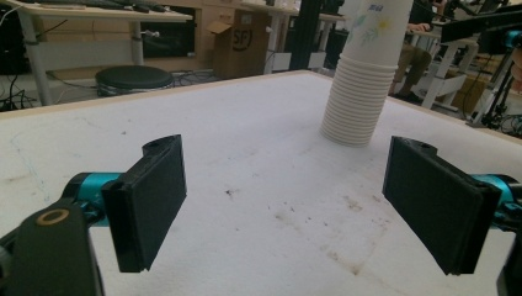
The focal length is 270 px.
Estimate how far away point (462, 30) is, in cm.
33.8
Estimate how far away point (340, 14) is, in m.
2.891
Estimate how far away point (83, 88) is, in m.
2.033
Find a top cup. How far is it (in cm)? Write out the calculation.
Location: (376, 37)
Edge pixels: (354, 23), (403, 35)
Span in the image = √((403 − 354)² + (35 − 23)²) = 50 px
Real span ≈ 5.7 cm
Distance = focal length × real span / span in the image = 270 × 5.7 / 50 = 30.8 cm
